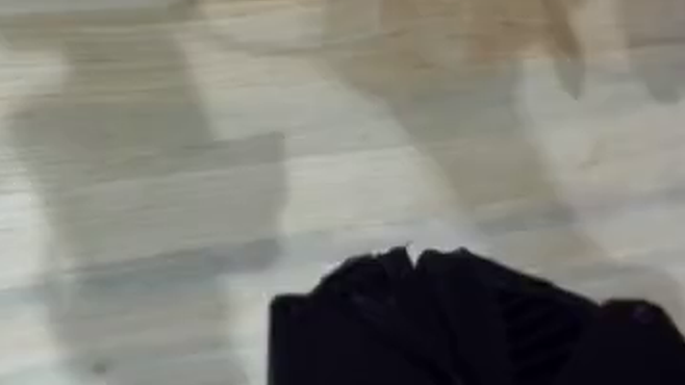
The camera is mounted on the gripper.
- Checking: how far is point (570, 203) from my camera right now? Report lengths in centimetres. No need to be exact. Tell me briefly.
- Around 51 centimetres.
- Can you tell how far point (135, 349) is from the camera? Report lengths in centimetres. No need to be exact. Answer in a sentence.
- It's 40 centimetres away.
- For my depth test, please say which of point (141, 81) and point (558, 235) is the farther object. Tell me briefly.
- Looks like point (558, 235).
